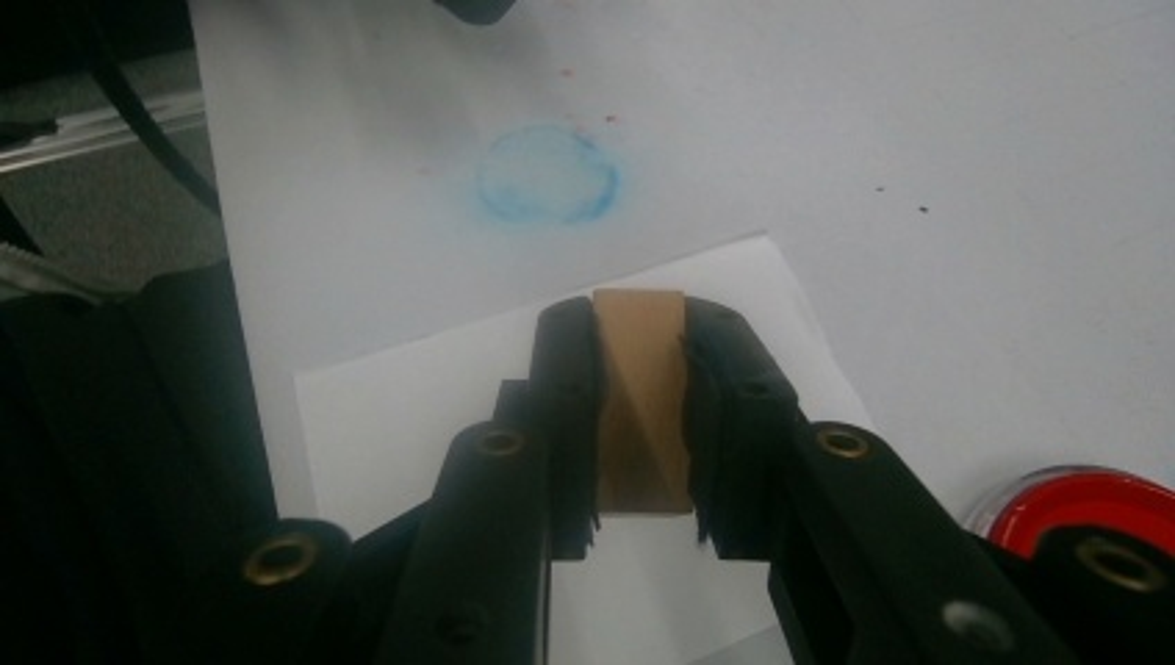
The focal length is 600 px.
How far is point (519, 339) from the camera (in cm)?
18.0
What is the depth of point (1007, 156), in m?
0.223
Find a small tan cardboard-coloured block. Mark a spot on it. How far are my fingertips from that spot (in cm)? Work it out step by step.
Where the fingertips would meet: pixel (634, 367), depth ≈ 11.2 cm
Small tan cardboard-coloured block: pixel (638, 314), depth ≈ 10.1 cm
Forward = object depth - fingertip depth = 10.1 - 11.2 = -1.1 cm
Right of the fingertips ≈ 0.0 cm
Down from the fingertips ≈ -1.0 cm
Total distance = √(forward² + right² + down²) = √((-1.1)² + 0.0² + (-1.0)²) = 1.5 cm
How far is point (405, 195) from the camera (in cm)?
20.3
